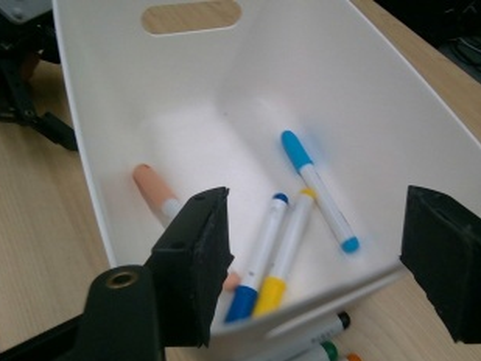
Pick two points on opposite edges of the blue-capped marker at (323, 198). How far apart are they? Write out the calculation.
True size ≈ 13.1 cm
Edge pixels: (284, 131), (354, 251)
Size in pixels = √((354 - 284)² + (251 - 131)²) = 139 px
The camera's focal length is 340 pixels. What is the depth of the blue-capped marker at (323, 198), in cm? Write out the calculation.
Depth = focal length · true size / size in pixels = 340 · 13.1 / 139 = 32.0 cm
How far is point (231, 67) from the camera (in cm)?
33.0
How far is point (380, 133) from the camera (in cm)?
25.0
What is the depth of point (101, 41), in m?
0.25
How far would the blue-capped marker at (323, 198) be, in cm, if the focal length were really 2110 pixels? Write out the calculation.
Depth = focal length · true size / size in pixels = 2110 · 13.1 / 139 = 198.9 cm
